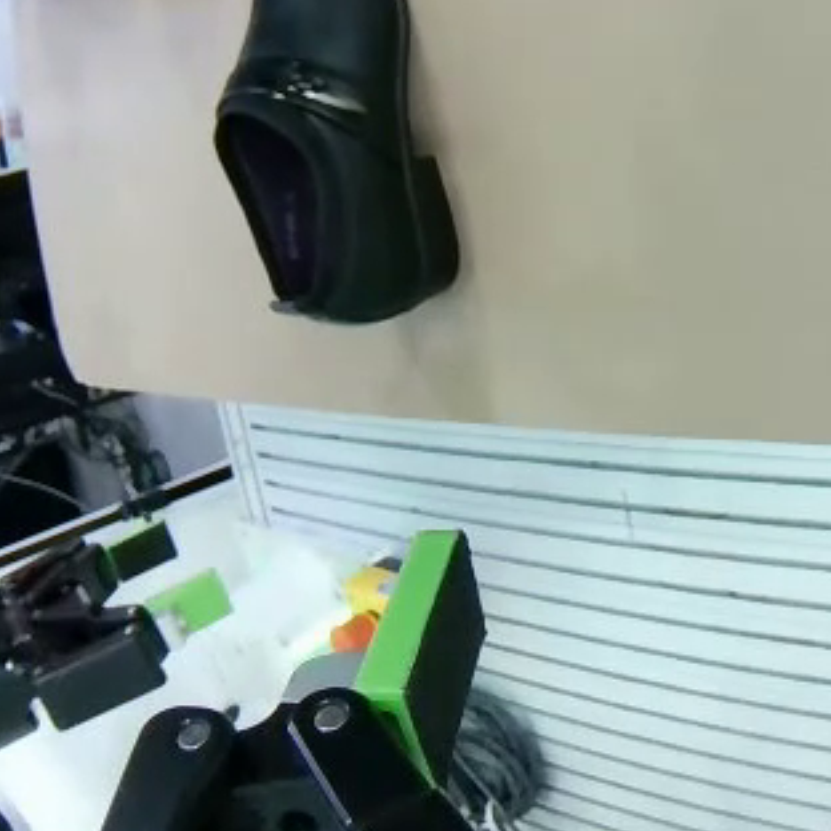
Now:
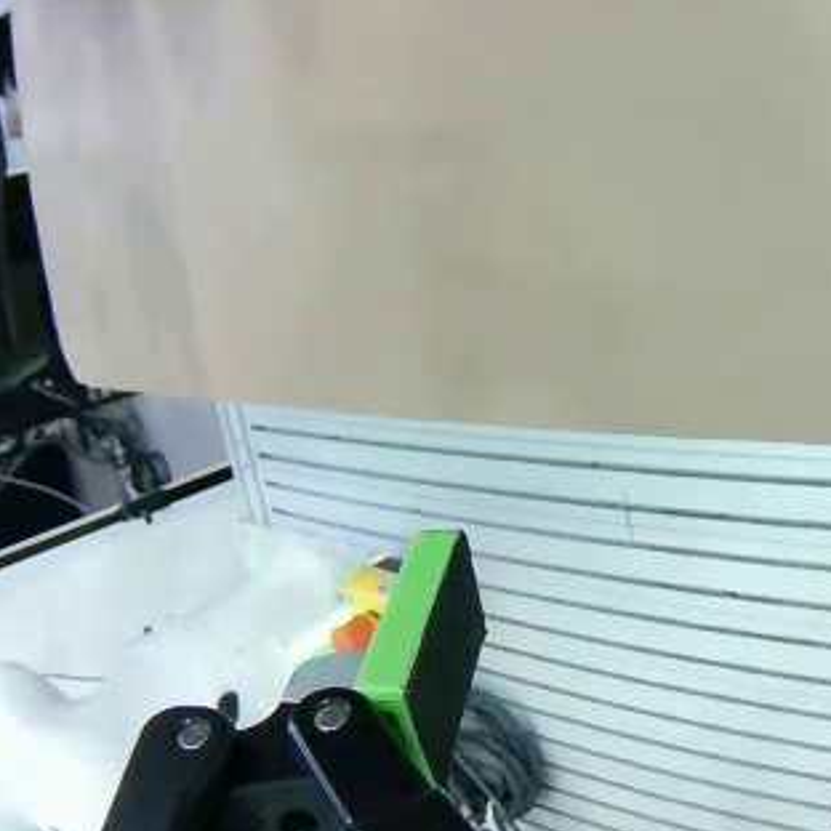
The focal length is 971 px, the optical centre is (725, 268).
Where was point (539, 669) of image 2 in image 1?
[540, 669]
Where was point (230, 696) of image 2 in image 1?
[229, 696]
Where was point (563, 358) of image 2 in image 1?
[564, 358]
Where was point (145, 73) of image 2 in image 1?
[145, 72]
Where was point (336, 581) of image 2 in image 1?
[336, 581]
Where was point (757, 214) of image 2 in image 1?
[759, 214]
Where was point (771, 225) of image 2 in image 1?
[772, 225]
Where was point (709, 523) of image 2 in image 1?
[710, 523]
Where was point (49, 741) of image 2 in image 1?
[48, 741]
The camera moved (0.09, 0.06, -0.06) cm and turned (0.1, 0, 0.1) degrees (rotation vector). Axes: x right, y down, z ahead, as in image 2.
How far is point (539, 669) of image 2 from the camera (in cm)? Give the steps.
Match in image 1: (540, 669)
Lens distortion: too large to triangulate
Estimated depth ≈ 76.4 cm
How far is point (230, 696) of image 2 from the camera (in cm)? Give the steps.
Match in image 1: (229, 696)
Lens distortion: too large to triangulate
Estimated depth ≈ 72.2 cm
